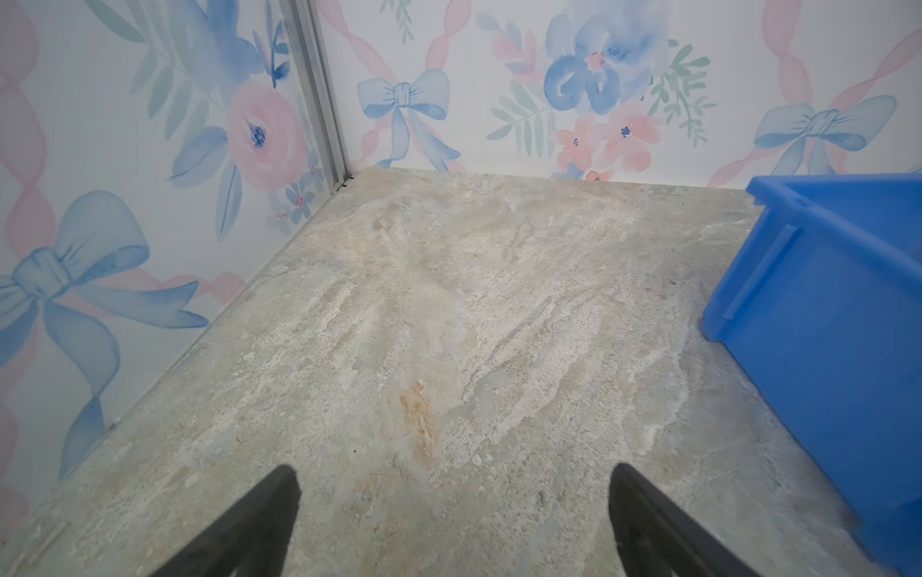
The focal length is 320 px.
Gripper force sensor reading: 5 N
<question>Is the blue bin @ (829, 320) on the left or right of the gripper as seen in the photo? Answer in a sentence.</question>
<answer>In the photo, the blue bin @ (829, 320) is found to the right of the gripper.</answer>
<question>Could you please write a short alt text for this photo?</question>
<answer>A robot gripper's view of a bare stone-look surface with a blue plastic container on the right and panels painted with flowers and bows behind.</answer>
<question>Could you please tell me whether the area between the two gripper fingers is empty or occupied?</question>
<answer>Empty</answer>
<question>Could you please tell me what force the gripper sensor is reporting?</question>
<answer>The gripper force sensor is reporting 5 N.</answer>
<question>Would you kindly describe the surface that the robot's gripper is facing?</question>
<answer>It is a mottled grey-beige surface that looks like stone.</answer>
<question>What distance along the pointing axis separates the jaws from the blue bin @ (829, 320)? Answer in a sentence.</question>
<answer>Along the gripper's pointing direction, the blue bin @ (829, 320) lies ahead of the fingertips by 3.7 in.</answer>
